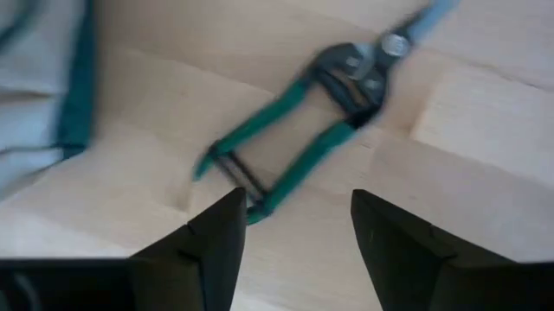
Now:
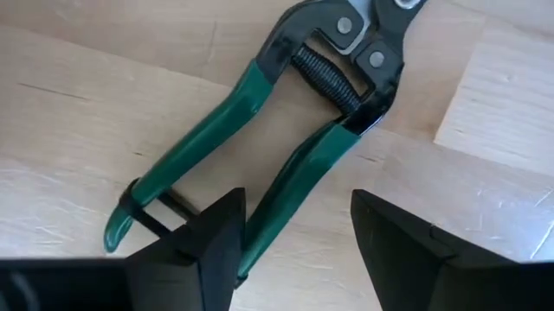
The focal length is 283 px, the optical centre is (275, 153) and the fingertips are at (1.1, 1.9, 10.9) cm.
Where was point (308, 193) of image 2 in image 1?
[320, 166]
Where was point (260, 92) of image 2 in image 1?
[296, 98]
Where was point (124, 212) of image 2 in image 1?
[209, 157]
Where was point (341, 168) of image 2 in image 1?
[345, 151]
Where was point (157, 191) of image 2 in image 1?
[228, 149]
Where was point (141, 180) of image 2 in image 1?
[220, 141]
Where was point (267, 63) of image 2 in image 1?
[303, 81]
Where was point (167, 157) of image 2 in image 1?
[236, 130]
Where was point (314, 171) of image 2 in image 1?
[325, 152]
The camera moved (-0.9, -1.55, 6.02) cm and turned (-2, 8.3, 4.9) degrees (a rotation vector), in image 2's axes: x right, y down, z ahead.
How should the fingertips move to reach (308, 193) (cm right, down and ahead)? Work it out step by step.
Same point in image 1: (320, 166)
Lens distortion: small
Without the rotation = (320, 166) rotated by (2, -8.3, -4.9) degrees = (279, 154)
Disparity in y = 154 - 193 = -39 px
Pixels from centre = 154 - 153 = 1 px
Depth = (focal length × move down - pixels from centre × move ahead) / disparity = (283 × (-1.55) - 1 × 6.02) / (-39) = (-438.65 - 6.02) / (-39) = -444.67 / (-39) = 11.4 cm
Right of the camera = (x - centre x) × depth / focal length = (308 - 275) × 11.4 / 283 = 1.3 cm
Down from the camera = (y - centre y) × depth / focal length = (193 - 153) × 11.4 / 283 = 1.6 cm
Offset = (right, down, depth) - fingertips = (1.3, 1.6, 11.4) - (1.1, 1.9, 10.9) = (0.2, -0.3, 0.5) cm
Between the fingers? maybe
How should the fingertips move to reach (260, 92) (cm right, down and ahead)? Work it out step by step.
Same point in image 1: (296, 98)
Lens distortion: small, but the shift is too small to rely on once the turn is undone
Depth by eye ≈ 9.4 cm
Right of the camera = (x - centre x) × depth / focal length = (260 - 275) × 9.4 / 283 = -0.5 cm
Down from the camera = (y - centre y) × depth / focal length = (92 - 153) × 9.4 / 283 = -2.0 cm
Offset = (right, down, depth) - fingertips = (-0.5, -2.0, 9.4) - (1.1, 1.9, 10.9) = (-1.6, -3.9, -1.5) cm
Between the fingers? no
